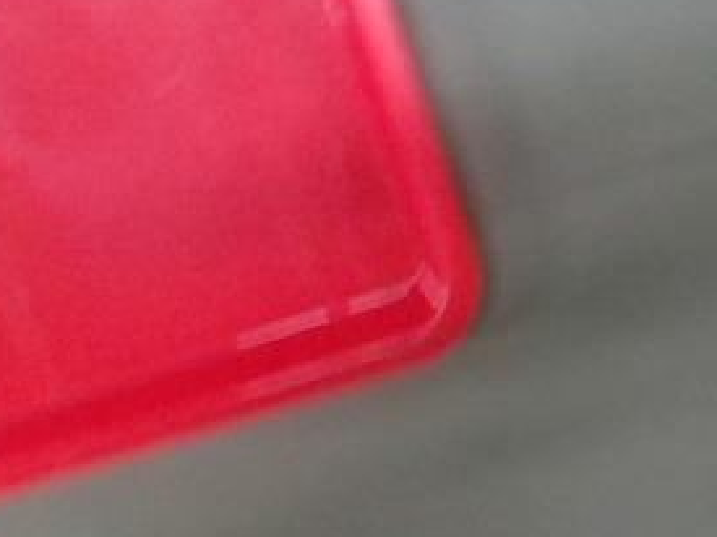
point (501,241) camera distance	432 mm
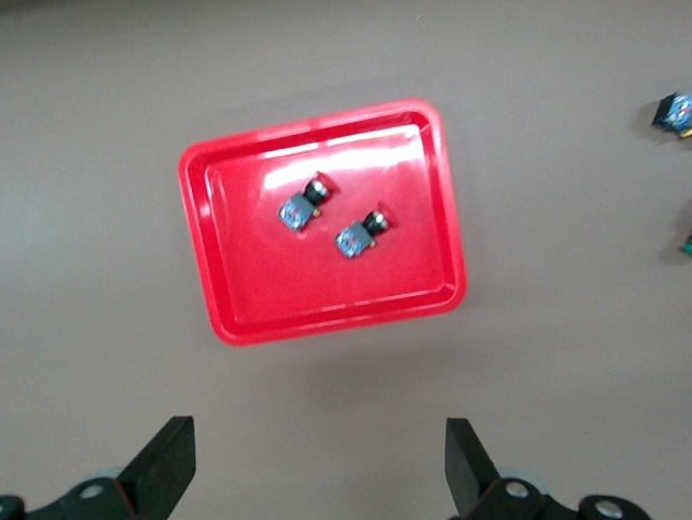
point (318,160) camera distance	550 mm
